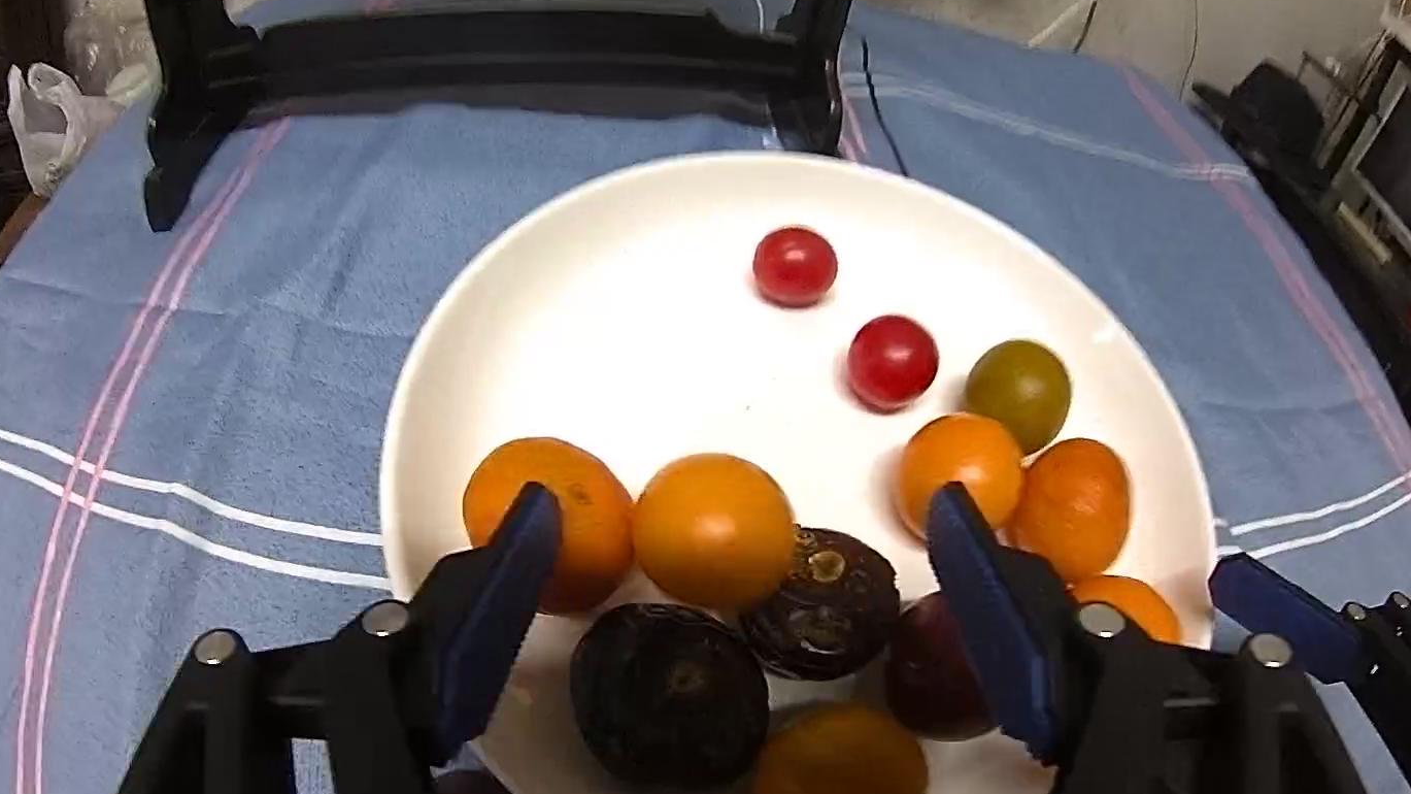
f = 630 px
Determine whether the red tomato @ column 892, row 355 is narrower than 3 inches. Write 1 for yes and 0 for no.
1

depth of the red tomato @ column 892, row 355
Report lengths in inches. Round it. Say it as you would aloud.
Eight inches.

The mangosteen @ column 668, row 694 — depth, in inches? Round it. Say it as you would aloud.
Five inches.

